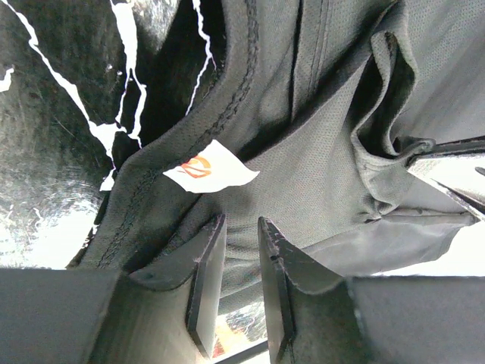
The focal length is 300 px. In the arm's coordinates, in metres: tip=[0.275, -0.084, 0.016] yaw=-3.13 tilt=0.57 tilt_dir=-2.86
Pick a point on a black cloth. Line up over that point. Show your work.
Black cloth: at (332, 91)
Spot straight below the gripper: (237, 220)
Offset right in the picture ≈ 0.041 m
Offset up in the picture ≈ 0.063 m
Picture right, in the arm's axes = (cos(yaw), sin(yaw)) = (cos(-3.13), sin(-3.13)) = (-1.000, -0.012)
Picture up, in the arm's axes = (-sin(yaw), cos(yaw)) = (0.012, -1.000)
Move = offset right × picture right + offset up × picture up = 0.041 × (-1.000, -0.012) + 0.063 × (0.012, -1.000) = (-0.040, -0.063) m
New position = tip + move = (0.275, -0.084) + (-0.040, -0.063) = (0.235, -0.147) m
Distance to move = √((-0.040)² + (-0.063)²) = 0.075 m
Already lined up (within 0.02 m)? 0.075 ≥ 0.02, so no
